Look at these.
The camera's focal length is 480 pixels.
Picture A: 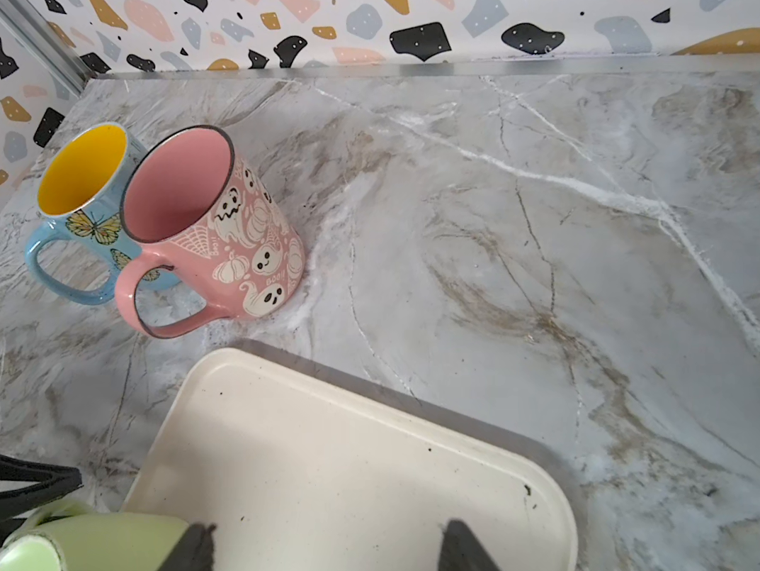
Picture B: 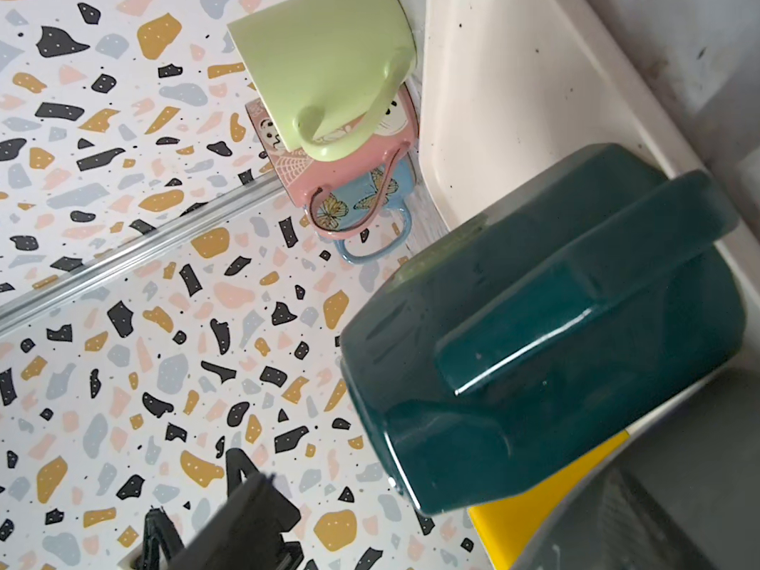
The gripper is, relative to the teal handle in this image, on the left.
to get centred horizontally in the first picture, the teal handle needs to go right.
